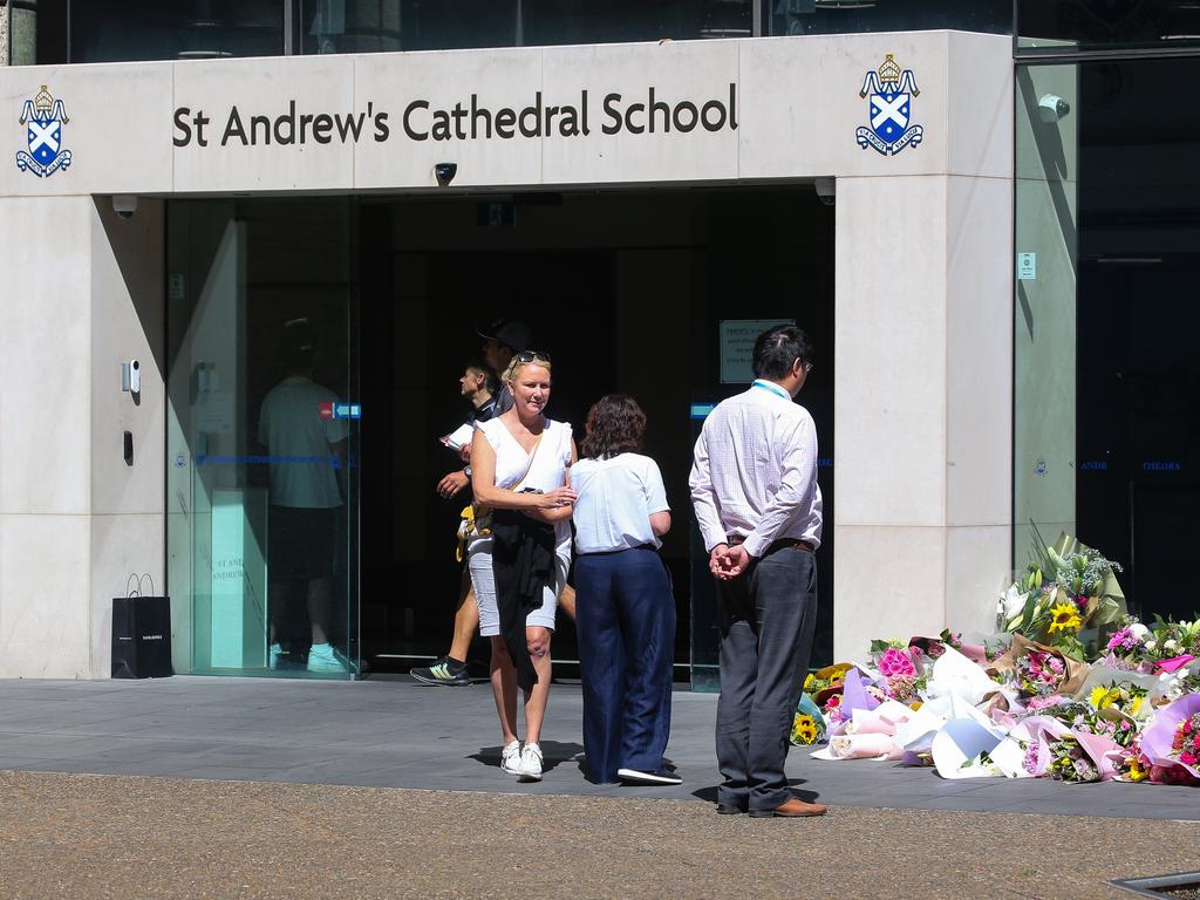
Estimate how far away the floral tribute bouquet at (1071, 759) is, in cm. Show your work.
Edges: (1048, 771), (1099, 771)
True size ≈ 21.7 cm
Apparent size = 1099 - 1048 = 51 px
Focal length ≈ 4040 px
Distance from the camera = focal length × true size / apparent size = 4040 × 21.7 / 51 = 1719.0 cm
